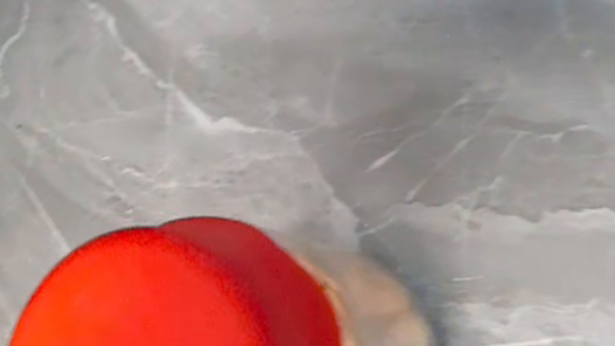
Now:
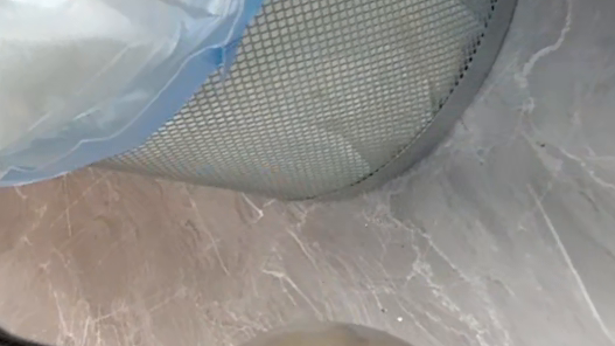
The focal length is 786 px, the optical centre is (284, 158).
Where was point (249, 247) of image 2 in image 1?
out of view
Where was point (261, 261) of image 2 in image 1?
out of view
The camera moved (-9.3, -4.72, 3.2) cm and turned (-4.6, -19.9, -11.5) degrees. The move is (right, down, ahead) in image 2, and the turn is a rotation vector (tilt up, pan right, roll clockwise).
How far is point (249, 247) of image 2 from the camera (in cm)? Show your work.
Match in image 1: out of view, so can't triangulate
Depth ≈ 42.2 cm
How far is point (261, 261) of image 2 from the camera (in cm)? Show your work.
Match in image 1: out of view, so can't triangulate
Depth ≈ 41.4 cm
